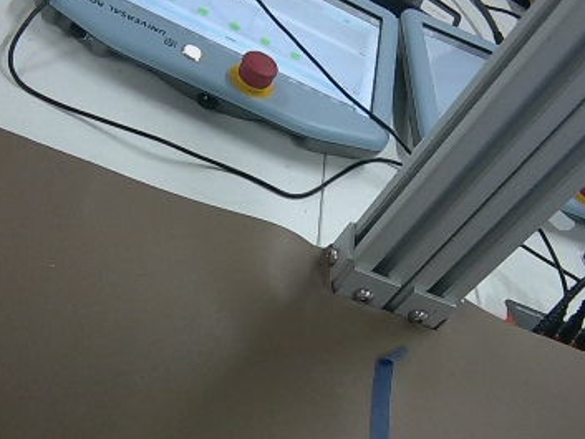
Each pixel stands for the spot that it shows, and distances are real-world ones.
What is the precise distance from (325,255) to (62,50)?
0.965ft

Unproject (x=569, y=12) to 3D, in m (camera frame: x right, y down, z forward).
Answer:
(0.099, -0.074, 0.278)

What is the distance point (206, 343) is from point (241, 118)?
30.9cm

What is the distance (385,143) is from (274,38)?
131mm

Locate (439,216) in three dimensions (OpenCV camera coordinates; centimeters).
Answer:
(6.8, -0.1, 35.2)

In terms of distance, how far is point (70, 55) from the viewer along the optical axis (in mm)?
579

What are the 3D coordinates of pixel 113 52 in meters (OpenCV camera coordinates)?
(-0.138, -0.129, 0.602)

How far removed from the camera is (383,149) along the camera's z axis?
2.211ft

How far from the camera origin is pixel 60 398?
294 mm

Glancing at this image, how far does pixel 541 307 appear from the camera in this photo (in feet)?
2.04

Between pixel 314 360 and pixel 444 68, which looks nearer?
pixel 314 360

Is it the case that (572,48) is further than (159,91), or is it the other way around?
(159,91)

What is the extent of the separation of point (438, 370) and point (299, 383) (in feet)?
0.28

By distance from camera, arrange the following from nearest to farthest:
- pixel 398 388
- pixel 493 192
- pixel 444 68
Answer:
pixel 493 192 → pixel 398 388 → pixel 444 68

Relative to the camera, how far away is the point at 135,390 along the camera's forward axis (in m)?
0.31

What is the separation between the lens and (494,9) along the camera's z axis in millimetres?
988

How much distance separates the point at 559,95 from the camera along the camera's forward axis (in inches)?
11.72

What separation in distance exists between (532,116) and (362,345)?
139mm

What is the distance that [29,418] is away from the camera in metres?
0.28

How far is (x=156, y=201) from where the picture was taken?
37.9cm

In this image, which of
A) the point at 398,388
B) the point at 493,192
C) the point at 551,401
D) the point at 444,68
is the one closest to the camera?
the point at 493,192

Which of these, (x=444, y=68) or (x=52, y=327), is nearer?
(x=52, y=327)

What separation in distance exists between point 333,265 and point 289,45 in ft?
1.04
